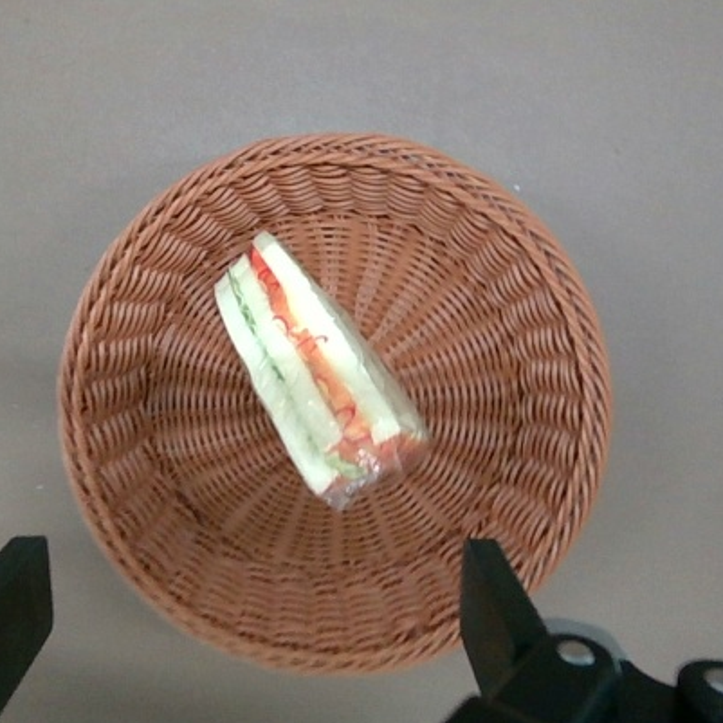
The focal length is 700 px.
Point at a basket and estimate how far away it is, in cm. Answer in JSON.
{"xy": [489, 298], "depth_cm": 40.5}
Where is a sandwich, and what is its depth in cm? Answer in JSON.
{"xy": [312, 366], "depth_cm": 31.7}
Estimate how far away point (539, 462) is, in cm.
39.2
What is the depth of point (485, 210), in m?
0.352
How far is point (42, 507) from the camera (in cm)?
43.5
